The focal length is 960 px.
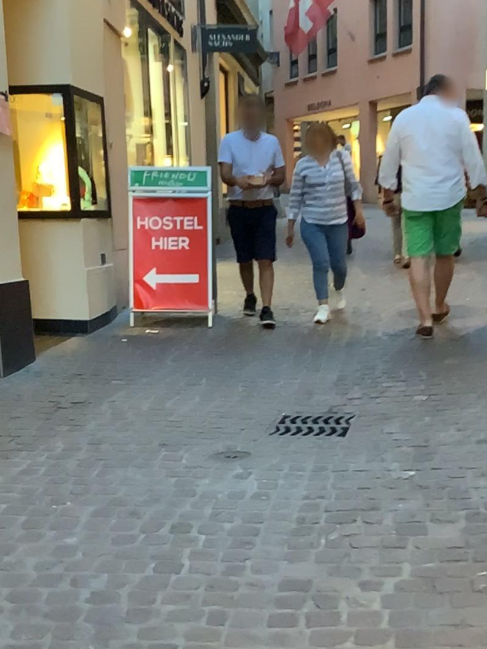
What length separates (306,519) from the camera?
3384mm

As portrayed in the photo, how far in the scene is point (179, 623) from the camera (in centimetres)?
265

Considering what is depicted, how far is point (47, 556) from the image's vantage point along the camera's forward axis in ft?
10.3

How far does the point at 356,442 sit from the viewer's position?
4299 millimetres

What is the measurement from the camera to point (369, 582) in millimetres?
2844

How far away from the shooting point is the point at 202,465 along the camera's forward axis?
4.06m

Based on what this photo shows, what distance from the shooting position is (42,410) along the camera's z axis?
499 centimetres
